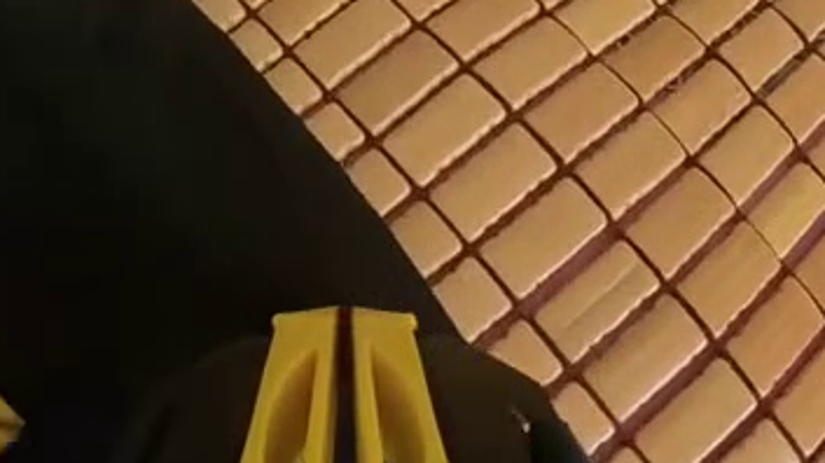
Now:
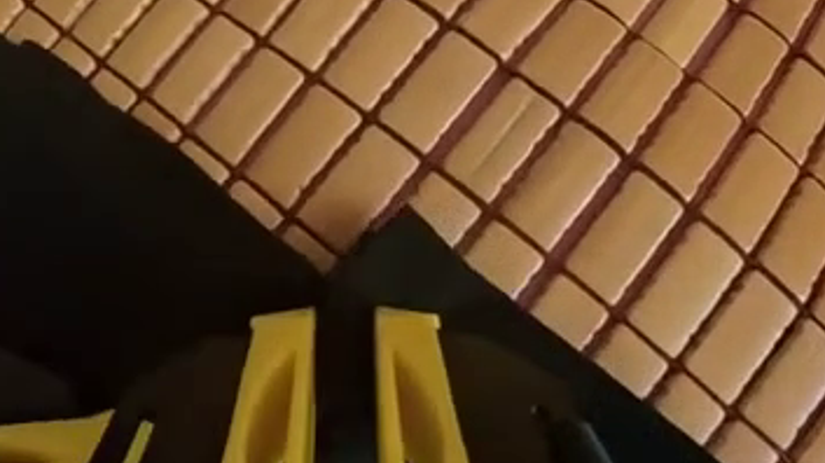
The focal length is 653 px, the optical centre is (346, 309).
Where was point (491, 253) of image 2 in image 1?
[514, 349]
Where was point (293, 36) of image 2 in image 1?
[360, 96]
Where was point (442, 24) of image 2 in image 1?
[509, 114]
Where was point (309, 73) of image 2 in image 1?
[369, 135]
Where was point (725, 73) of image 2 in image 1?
[774, 216]
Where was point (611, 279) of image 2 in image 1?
[624, 395]
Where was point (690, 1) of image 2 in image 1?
[756, 135]
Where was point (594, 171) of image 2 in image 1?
[631, 293]
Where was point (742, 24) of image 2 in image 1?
[799, 169]
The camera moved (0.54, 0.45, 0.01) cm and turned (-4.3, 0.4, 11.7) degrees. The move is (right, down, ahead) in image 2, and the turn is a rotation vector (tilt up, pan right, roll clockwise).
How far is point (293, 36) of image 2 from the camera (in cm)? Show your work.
Same point in image 1: (360, 96)
Lens distortion: too large to triangulate
Depth: about 19.7 cm
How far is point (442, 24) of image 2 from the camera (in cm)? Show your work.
Same point in image 1: (509, 114)
Lens distortion: too large to triangulate
Depth: about 19.0 cm
